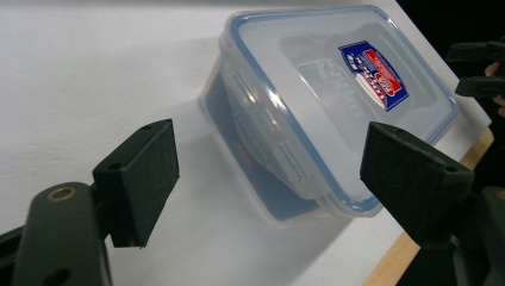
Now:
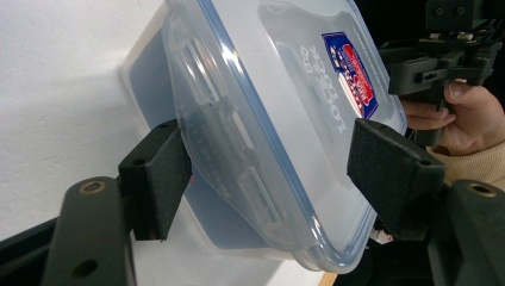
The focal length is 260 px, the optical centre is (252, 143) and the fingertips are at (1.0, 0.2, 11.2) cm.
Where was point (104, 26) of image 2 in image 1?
[187, 73]
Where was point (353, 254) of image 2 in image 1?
[371, 204]
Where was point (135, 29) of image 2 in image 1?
[206, 71]
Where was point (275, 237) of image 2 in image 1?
[302, 189]
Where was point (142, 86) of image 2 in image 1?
[213, 106]
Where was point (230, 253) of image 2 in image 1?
[289, 221]
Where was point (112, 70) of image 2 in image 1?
[194, 99]
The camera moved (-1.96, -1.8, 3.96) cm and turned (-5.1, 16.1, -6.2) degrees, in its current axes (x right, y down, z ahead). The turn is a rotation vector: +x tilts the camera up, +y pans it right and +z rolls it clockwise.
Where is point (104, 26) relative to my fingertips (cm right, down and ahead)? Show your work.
Match in image 1: (187, 73)
Lens distortion: small
With the camera's turn undone = (187, 73) rotated by (5.1, -16.1, 6.2) degrees = (109, 25)
Parallax in x = 109 - 104 = 5 px, too small to triangulate
Estimated depth ~ 12.6 cm
Right of the camera = (x - centre x) * depth / focal length = (104 - 252) * 12.6 / 260 = -7.2 cm
Down from the camera = (y - centre y) * depth / focal length = (26 - 143) * 12.6 / 260 = -5.7 cm
Offset = (right, down, depth) - fingertips = (-7.2, -5.7, 12.6) - (1.0, 0.2, 11.2) = (-8.2, -5.9, 1.4) cm
Between the fingers? no
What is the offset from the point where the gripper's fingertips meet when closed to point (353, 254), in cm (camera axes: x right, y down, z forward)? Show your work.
Match in image 1: (371, 204)
Lens distortion: small
With the camera's turn undone = (371, 204) rotated by (5.1, -16.1, 6.2) degrees = (284, 184)
Parallax in y = 184 - 254 = -70 px
Pixels from centre = 184 - 143 = 41 px
Depth = (focal length * move down - pixels from centre * move ahead) / parallax = (260 * (-1.8) - 41 * 3.96) / (-70) = (-468 - 162.36) / (-70) = -630.36 / (-70) = 9.0 cm
Right of the camera = (x - centre x) * depth / focal length = (353 - 252) * 9.0 / 260 = 3.5 cm
Down from the camera = (y - centre y) * depth / focal length = (254 - 143) * 9.0 / 260 = 3.8 cm
Offset = (right, down, depth) - fingertips = (3.5, 3.8, 9.0) - (1.0, 0.2, 11.2) = (2.5, 3.6, -2.2) cm
Between the fingers? no
